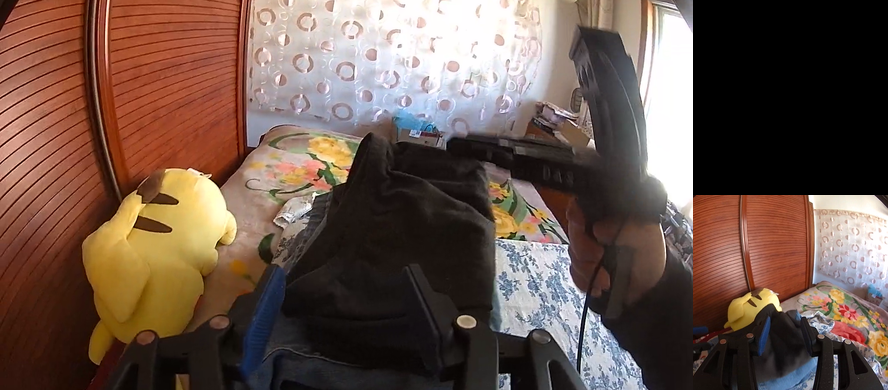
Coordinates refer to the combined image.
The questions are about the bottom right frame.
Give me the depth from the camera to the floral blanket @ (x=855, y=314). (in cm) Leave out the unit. 70.9
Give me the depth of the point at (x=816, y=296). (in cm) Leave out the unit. 93.7
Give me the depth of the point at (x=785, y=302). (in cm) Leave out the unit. 83.4
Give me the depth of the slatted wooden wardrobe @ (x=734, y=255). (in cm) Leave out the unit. 52.2
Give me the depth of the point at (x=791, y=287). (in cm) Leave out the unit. 99.0
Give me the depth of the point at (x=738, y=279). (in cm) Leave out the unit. 60.4
